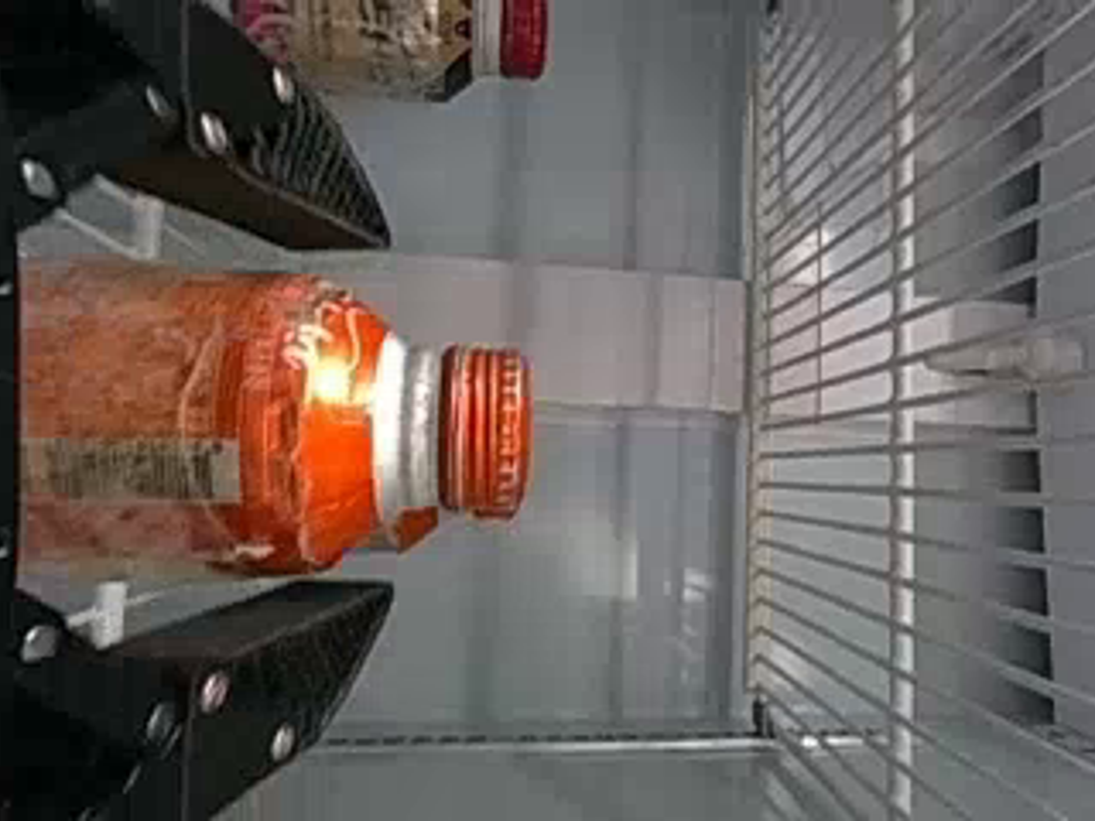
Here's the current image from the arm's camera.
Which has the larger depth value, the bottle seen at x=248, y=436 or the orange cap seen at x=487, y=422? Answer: The orange cap is more distant.
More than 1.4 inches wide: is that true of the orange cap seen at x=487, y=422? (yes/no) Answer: no
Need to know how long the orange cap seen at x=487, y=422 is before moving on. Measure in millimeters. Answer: I'd say 37 millimeters.
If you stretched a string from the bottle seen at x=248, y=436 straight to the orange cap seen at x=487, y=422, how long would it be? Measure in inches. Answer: I'd say 1.8 inches.
